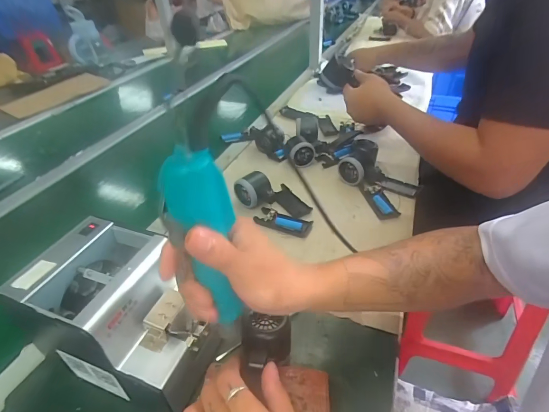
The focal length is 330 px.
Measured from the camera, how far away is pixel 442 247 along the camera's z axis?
0.357m

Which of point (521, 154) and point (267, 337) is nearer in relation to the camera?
point (267, 337)

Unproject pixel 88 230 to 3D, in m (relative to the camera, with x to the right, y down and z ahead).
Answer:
(-0.215, 0.028, 0.382)

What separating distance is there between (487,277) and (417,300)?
9.1cm

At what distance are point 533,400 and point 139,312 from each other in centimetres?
38.1

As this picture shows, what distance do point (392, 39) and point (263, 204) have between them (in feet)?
4.785

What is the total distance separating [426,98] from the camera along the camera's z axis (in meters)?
1.064

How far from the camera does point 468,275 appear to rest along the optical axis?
0.357 m

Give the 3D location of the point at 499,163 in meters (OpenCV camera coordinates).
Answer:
(0.337, -0.064, 0.495)

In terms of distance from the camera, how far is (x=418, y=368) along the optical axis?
1112mm

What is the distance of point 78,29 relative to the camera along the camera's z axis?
1.416 metres

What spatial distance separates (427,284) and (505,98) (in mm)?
452

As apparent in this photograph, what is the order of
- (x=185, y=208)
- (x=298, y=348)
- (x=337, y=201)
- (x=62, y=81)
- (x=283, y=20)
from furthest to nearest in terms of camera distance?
(x=283, y=20), (x=62, y=81), (x=337, y=201), (x=298, y=348), (x=185, y=208)

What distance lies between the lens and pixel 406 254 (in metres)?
0.354

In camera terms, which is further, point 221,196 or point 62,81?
point 62,81

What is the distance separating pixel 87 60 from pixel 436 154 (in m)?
1.539

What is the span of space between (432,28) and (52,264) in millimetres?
1778

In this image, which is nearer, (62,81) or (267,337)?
(267,337)

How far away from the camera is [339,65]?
0.700m

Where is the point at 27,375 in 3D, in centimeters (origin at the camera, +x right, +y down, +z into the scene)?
(-28.8, 19.8, 38.5)

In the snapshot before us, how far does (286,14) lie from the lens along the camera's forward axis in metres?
2.055

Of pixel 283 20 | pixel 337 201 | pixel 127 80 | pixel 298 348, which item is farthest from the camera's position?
pixel 283 20

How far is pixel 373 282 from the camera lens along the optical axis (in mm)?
326
